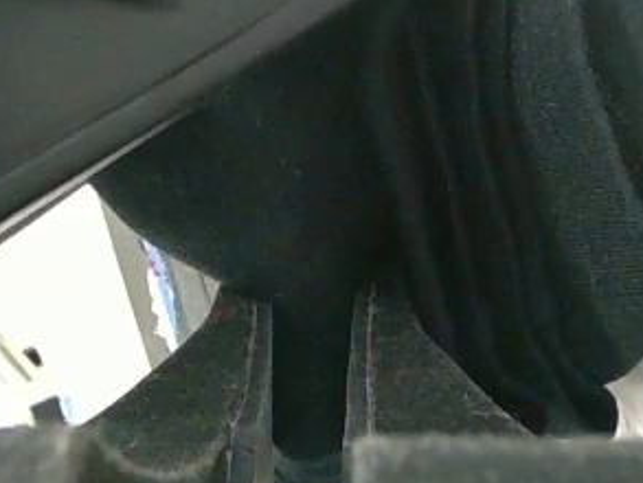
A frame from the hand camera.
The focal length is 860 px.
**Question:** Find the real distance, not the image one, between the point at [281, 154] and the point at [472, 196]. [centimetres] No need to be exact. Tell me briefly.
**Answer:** Between the point at [281, 154] and the point at [472, 196], the distance is 3 centimetres.

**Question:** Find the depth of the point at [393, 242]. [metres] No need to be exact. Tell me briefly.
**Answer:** Looking through the camera, the point at [393, 242] is about 0.13 metres away.

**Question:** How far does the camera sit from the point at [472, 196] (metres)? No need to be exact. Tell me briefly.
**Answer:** The distance between the lens and the point at [472, 196] is 0.12 metres.

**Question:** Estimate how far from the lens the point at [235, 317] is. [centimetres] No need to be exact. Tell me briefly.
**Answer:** Looking through the camera, the point at [235, 317] is about 11 centimetres away.

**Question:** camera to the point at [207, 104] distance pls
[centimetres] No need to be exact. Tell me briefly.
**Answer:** The point at [207, 104] lies at roughly 11 centimetres from the camera.

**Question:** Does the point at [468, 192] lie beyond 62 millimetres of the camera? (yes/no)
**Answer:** Yes

